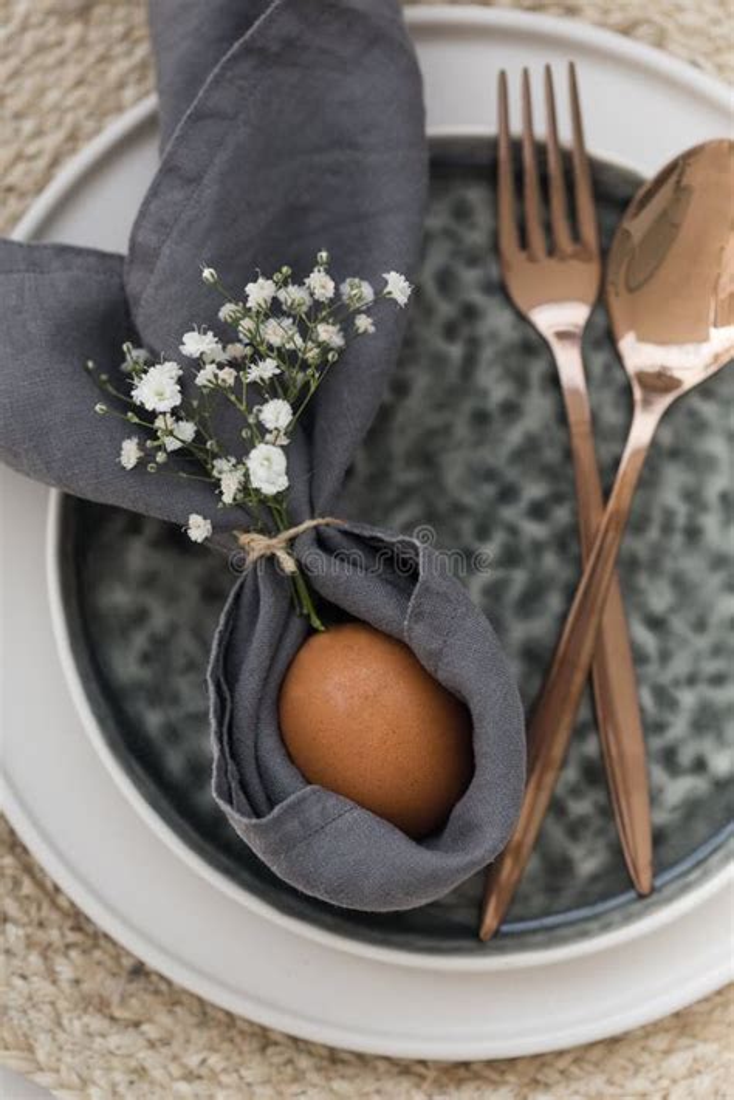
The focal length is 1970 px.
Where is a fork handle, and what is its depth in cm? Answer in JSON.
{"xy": [609, 638], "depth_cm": 48.4}
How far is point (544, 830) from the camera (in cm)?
48.9
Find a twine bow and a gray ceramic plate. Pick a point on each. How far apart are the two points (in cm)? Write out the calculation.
Twine bow: pixel (279, 542), depth ≈ 45.0 cm
Gray ceramic plate: pixel (525, 532), depth ≈ 49.4 cm
Gap across the image ≈ 6.0 cm
Depth gap = 49.4 - 45.0 = 4.4 cm
Total distance = √(gap across the image² + depth gap²) = √(6.0² + 4.4²) = 7.4 cm
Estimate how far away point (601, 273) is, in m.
0.497
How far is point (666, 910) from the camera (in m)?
0.478
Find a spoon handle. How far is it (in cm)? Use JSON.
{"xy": [567, 672], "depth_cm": 48.0}
